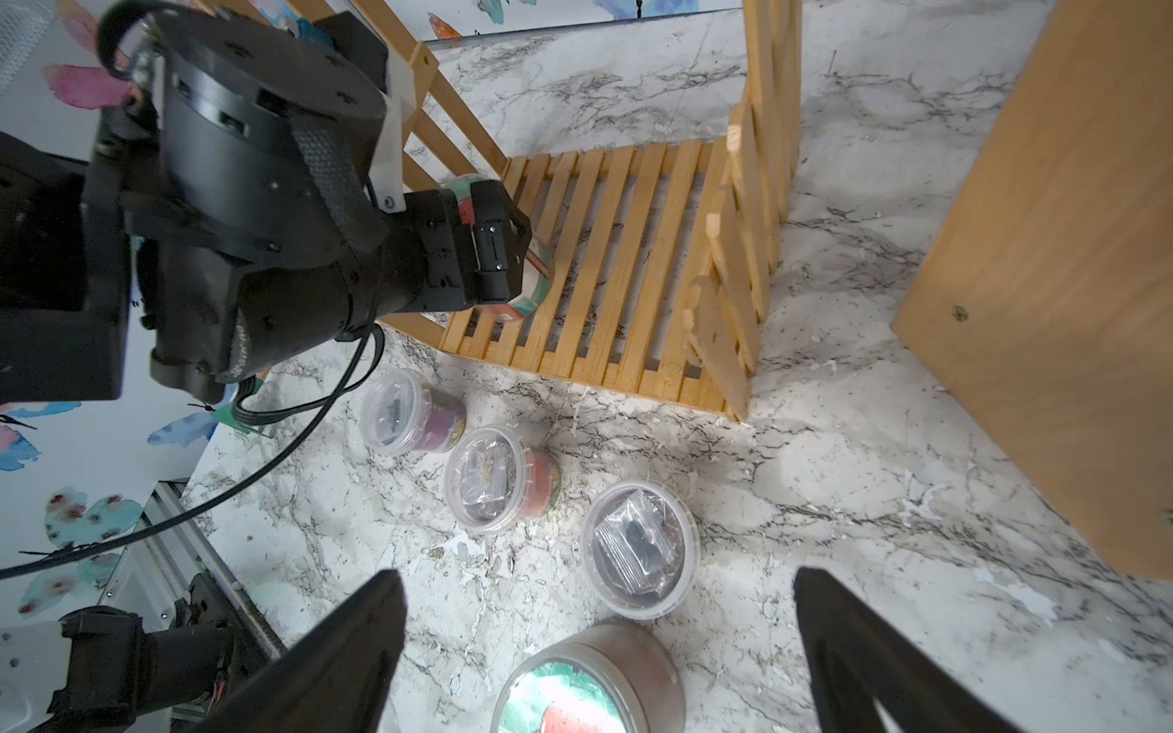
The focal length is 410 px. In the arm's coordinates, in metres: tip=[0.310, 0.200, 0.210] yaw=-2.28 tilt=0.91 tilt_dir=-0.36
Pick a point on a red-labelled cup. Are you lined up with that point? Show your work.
Red-labelled cup: at (503, 474)
Spot straight below the gripper: (702, 564)
Error right in the image ≈ -0.132 m
Error up in the image ≈ 0.048 m
Image right, in the arm's axes = (cos(yaw), sin(yaw)) = (cos(-2.28), sin(-2.28)) = (-0.651, -0.759)
Image up, in the arm's axes = (-sin(yaw), cos(yaw)) = (0.759, -0.651)
Move = error right × image right + error up × image up = -0.132 × (-0.651, -0.759) + 0.048 × (0.759, -0.651) = (0.122, 0.069) m
New position = tip + move = (0.310, 0.200) + (0.122, 0.069) = (0.432, 0.269) m
Length of the move = √(0.122² + 0.069²) = 0.140 m
Lined up (within 0.02 m)? 0.140 ≥ 0.02, so no
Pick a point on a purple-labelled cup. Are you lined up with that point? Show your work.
Purple-labelled cup: at (413, 412)
Spot straight below the gripper: (702, 564)
Error right in the image ≈ -0.219 m
Error up in the image ≈ 0.098 m
Image right, in the arm's axes = (cos(yaw), sin(yaw)) = (cos(-2.28), sin(-2.28)) = (-0.651, -0.759)
Image up, in the arm's axes = (-sin(yaw), cos(yaw)) = (0.759, -0.651)
Move = error right × image right + error up × image up = -0.219 × (-0.651, -0.759) + 0.098 × (0.759, -0.651) = (0.217, 0.102) m
New position = tip + move = (0.310, 0.200) + (0.217, 0.102) = (0.527, 0.302) m
Length of the move = √(0.217² + 0.102²) = 0.240 m
Lined up (within 0.02 m)? 0.240 ≥ 0.02, so no
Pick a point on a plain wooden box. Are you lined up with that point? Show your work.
Plain wooden box: at (1047, 255)
Spot straight below the gripper: (702, 564)
Error right in the image ≈ 0.136 m
Error up in the image ≈ 0.096 m
Image right, in the arm's axes = (cos(yaw), sin(yaw)) = (cos(-2.28), sin(-2.28)) = (-0.651, -0.759)
Image up, in the arm's axes = (-sin(yaw), cos(yaw)) = (0.759, -0.651)
Move = error right × image right + error up × image up = 0.136 × (-0.651, -0.759) + 0.096 × (0.759, -0.651) = (-0.016, -0.166) m
New position = tip + move = (0.310, 0.200) + (-0.016, -0.166) = (0.294, 0.034) m
Length of the move = √((-0.016)² + (-0.166)²) = 0.167 m
Lined up (within 0.02 m)? 0.167 ≥ 0.02, so no
